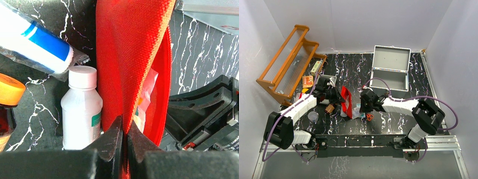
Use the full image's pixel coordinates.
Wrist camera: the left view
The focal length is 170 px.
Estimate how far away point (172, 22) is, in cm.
27.2
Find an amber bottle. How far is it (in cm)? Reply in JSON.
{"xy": [3, 106], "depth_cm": 13.0}
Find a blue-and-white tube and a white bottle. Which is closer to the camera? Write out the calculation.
Blue-and-white tube: at (31, 41), depth ≈ 12.8 cm
White bottle: at (81, 108), depth ≈ 17.4 cm
Depths: 12.8 < 17.4
Closer to the camera: blue-and-white tube
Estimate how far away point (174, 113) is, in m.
0.238
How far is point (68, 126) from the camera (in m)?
0.179
